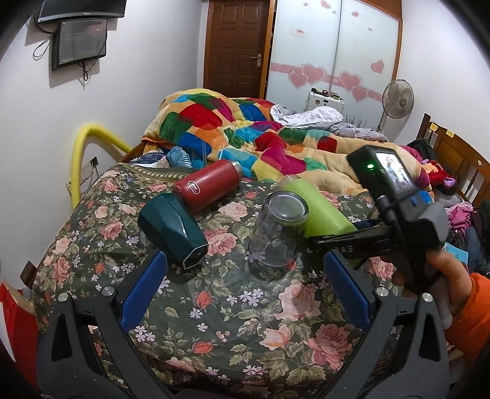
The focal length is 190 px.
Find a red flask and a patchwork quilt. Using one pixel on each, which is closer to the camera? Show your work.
Red flask: pixel (208, 187), depth: about 29.1 cm
Patchwork quilt: pixel (245, 135), depth: about 77.7 cm
Comparison: 29.1 < 77.7
Closer: red flask
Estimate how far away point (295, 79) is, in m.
1.72
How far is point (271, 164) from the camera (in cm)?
56.2
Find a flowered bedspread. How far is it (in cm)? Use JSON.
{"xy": [233, 310], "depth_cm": 19.6}
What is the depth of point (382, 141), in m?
0.73
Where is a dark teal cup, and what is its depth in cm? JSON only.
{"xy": [175, 230], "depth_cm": 20.7}
